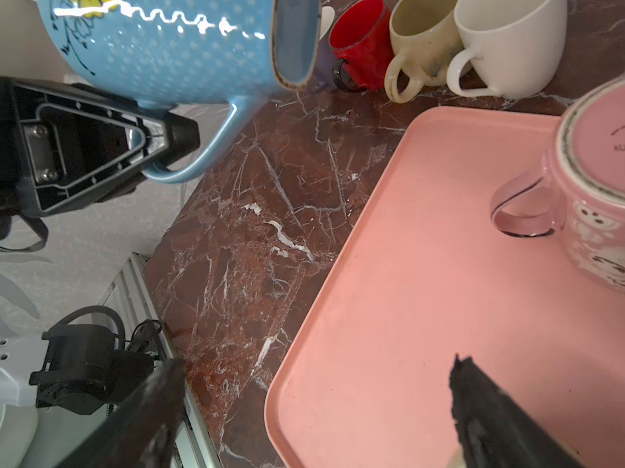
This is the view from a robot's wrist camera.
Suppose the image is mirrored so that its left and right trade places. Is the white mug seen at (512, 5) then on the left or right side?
Left

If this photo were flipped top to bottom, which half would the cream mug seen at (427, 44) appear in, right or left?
Right

